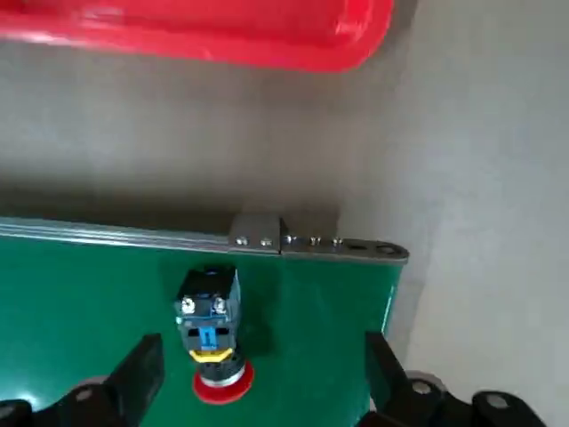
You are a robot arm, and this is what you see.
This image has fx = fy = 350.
Length of the straight line joining the surface at <166, 321> and the surface at <288, 294>? I need it in centimetres. Number only. Answer: 8.3
What's the camera's distance to the surface at <106, 360>? I need it in centimetres. Number only. Answer: 23.7
The surface at <457, 36> is how far from the surface at <230, 131>? I need it in centimetres. Number only. Answer: 17.0
How far off is the surface at <166, 321> from whoever took this picture? I need it in centimetres. Number only. Answer: 22.7
Along the viewing direction, how far away is the surface at <457, 36>? I need it in centimetres. Number only. Answer: 23.3
Could you estimate how far the surface at <341, 92> is from the camera? I need it in centimetres. Number only. Answer: 24.4
The surface at <288, 294> — depth? I need it in centimetres. Number only. Answer: 22.1
